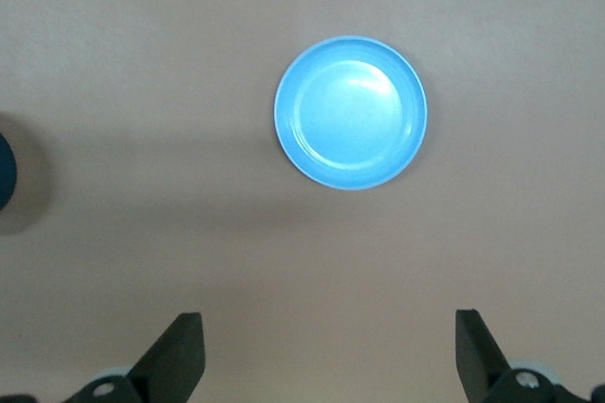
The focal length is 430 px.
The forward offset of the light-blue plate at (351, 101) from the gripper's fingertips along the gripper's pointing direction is 422 mm.
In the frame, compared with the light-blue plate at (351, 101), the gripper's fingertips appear lower.
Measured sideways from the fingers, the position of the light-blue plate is 6 mm to the right.
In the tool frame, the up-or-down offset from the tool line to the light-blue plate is 91 mm up.
